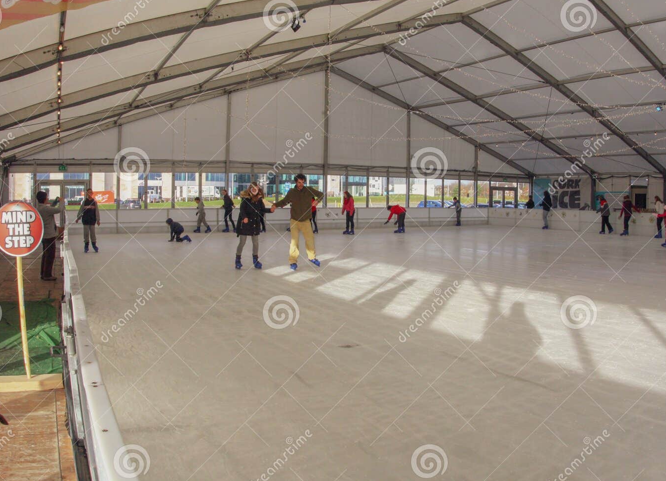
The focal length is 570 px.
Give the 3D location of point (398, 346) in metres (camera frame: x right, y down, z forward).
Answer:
(0.63, 1.02, 5.46)

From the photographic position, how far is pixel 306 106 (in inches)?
940

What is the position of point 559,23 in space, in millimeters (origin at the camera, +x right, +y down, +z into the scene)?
(6453, -6180, 16080)

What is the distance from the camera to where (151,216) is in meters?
21.4

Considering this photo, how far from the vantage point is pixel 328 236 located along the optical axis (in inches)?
761

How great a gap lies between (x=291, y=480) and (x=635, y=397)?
8.85 feet

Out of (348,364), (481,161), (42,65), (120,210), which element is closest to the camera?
(348,364)

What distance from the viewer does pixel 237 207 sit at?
23.4m

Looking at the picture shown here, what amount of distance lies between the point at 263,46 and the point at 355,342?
35.1 feet

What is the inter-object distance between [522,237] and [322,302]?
47.2ft

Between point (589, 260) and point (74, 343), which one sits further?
point (589, 260)

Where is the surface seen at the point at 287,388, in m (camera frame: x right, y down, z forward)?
(-0.34, 1.12, 4.29)

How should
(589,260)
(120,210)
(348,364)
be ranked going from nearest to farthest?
(348,364) → (589,260) → (120,210)

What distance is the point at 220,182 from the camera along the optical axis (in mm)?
22815

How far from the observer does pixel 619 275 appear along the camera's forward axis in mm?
10288

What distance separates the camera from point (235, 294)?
8.09 metres

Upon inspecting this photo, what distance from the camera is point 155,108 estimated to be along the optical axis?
20.6m

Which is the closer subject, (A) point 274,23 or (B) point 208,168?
(A) point 274,23

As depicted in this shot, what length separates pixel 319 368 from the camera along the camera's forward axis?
476 cm

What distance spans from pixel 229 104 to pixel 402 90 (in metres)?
7.57

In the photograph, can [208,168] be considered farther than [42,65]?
Yes

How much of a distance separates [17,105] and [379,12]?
8.45 m

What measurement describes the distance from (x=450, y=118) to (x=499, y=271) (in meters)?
16.7
